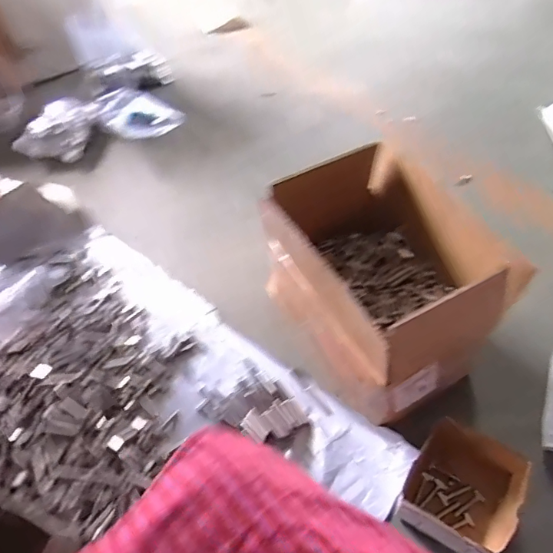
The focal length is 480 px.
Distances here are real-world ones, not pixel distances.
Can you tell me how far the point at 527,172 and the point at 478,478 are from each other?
957 mm

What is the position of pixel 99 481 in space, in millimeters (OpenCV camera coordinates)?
(-256, 299, 681)

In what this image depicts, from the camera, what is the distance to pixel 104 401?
0.769 metres

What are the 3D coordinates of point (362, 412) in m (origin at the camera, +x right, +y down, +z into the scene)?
(0.136, 0.217, 0.728)

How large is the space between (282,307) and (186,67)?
0.976 m

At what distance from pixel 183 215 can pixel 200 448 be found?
0.933 meters

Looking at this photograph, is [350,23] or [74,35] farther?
[350,23]

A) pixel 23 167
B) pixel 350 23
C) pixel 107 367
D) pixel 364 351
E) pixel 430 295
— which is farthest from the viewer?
pixel 350 23

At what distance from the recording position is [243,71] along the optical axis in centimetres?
151.9

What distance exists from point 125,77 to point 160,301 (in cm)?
77.4

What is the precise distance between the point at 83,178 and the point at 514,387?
1.076 meters

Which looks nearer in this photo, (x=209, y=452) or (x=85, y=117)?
(x=209, y=452)

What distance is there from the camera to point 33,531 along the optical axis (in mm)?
547

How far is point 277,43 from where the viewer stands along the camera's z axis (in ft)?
5.132

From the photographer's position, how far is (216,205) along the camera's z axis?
1242mm

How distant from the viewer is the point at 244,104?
142.7 cm

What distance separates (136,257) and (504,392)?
2.521 ft

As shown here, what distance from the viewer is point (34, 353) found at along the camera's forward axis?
2.705 ft

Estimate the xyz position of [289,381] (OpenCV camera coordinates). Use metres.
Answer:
(0.022, 0.184, 0.809)

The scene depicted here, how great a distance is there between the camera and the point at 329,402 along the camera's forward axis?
79.4cm

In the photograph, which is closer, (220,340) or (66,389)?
(66,389)

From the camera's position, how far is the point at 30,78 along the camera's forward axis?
4.567 ft

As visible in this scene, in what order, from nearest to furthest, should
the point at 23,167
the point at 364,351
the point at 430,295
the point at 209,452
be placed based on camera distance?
the point at 209,452, the point at 364,351, the point at 430,295, the point at 23,167
